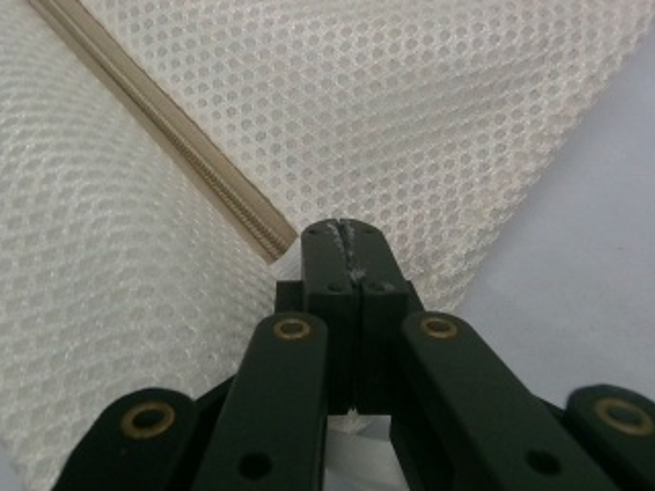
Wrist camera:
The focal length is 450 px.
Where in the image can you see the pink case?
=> No pink case in view, so I can't say.
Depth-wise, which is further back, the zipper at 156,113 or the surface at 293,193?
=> the zipper at 156,113
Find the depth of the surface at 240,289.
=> about 4.0 inches
